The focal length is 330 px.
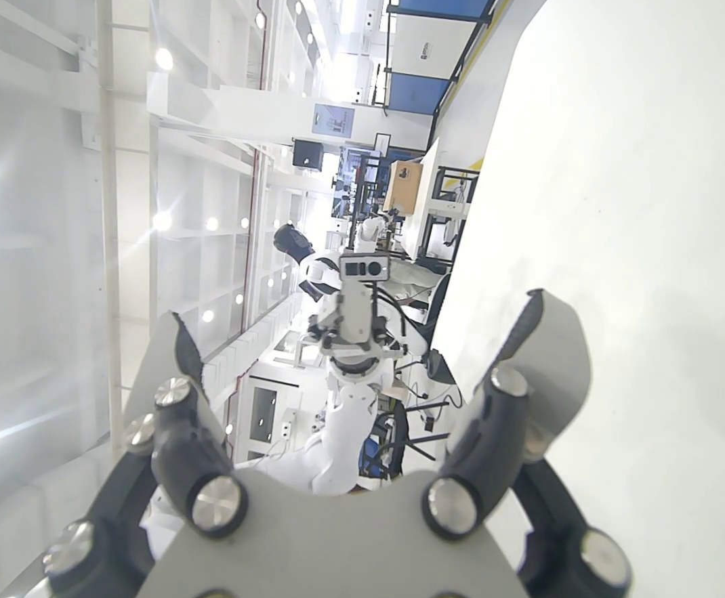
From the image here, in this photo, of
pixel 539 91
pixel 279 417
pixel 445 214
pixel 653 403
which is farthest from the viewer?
pixel 279 417

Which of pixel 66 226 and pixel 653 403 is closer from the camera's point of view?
pixel 653 403

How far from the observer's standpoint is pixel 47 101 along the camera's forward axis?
8.651 feet

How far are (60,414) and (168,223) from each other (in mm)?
2636

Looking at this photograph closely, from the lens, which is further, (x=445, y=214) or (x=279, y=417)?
(x=279, y=417)

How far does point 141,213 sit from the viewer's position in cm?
343.4

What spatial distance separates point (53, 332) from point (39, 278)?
23.82 inches

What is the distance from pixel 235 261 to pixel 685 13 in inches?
236.20

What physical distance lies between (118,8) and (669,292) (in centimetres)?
516.5

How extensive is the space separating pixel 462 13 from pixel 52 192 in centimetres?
436.0

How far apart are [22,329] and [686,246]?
423.2 centimetres

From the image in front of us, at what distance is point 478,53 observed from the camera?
3112 mm

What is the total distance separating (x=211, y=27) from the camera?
13.246 ft

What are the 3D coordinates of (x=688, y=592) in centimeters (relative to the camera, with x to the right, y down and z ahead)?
(15.7, 14.2, 15.6)

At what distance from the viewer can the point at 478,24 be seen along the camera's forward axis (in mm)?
2999

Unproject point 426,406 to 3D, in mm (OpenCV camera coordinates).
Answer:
(568, 930, 2711)

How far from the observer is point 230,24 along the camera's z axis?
173.31 inches

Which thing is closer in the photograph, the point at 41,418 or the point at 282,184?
the point at 41,418

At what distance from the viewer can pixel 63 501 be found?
3412 millimetres

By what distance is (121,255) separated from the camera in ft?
11.513

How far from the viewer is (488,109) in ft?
8.281

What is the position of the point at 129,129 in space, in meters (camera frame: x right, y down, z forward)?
(-2.653, -1.949, 3.262)

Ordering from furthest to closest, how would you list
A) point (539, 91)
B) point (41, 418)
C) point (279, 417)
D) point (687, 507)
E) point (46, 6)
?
1. point (279, 417)
2. point (41, 418)
3. point (46, 6)
4. point (539, 91)
5. point (687, 507)
